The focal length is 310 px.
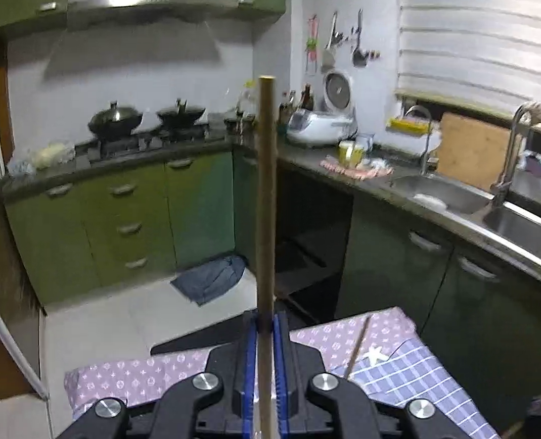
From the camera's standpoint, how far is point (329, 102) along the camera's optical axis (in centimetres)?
168.8

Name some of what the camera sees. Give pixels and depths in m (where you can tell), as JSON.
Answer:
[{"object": "steel sink", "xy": [533, 237]}, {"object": "purple cloth", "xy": [144, 372], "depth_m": 0.427}]

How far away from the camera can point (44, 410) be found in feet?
2.929

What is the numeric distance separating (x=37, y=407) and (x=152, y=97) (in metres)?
1.920

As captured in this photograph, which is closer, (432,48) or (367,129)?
(432,48)

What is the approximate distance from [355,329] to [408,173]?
90.6 cm

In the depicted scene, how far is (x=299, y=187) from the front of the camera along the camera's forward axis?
4.342 feet

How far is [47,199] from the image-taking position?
124.1cm

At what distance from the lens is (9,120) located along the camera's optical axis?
1.335 meters

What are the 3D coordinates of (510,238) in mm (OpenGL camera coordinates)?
(705, -39, -711)

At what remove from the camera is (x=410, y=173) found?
3.961ft

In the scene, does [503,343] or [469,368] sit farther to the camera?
[469,368]

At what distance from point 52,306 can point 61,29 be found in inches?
67.09

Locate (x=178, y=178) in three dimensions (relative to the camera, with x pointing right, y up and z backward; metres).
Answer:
(-0.496, 0.226, -1.624)

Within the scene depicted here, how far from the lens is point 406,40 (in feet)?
4.295

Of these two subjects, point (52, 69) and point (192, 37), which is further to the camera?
point (192, 37)

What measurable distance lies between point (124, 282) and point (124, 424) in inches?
72.43

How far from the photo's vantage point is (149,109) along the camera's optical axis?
1.884 metres
